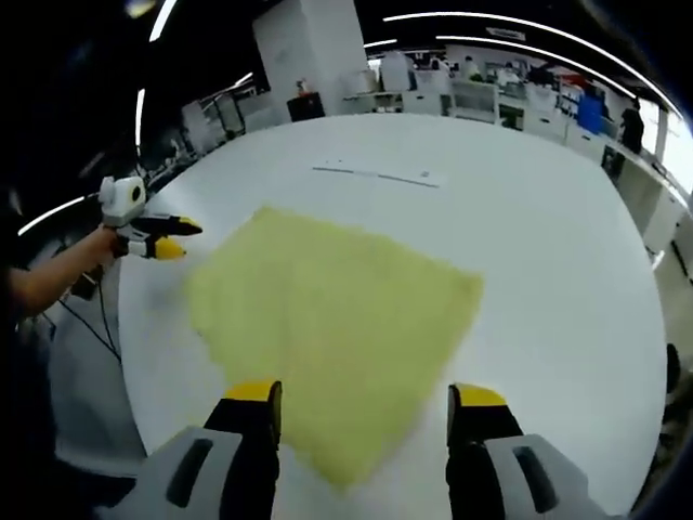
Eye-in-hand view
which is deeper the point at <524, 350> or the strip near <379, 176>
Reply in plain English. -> Between the point at <524, 350> and the strip near <379, 176>, the greater distance from the camera belongs to the strip near <379, 176>.
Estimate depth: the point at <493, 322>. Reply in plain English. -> In camera coordinates, the point at <493, 322> has a depth of 176 mm.
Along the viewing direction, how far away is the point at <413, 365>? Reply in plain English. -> Measured from the camera, the point at <413, 365> is 163 mm away.
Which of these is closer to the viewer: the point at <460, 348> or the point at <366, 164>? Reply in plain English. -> When the point at <460, 348> and the point at <366, 164> are compared by distance to the camera, the closer is the point at <460, 348>.
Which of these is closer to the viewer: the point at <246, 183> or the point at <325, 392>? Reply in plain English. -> Comparing the point at <246, 183> with the point at <325, 392>, the nearer to the camera is the point at <325, 392>.
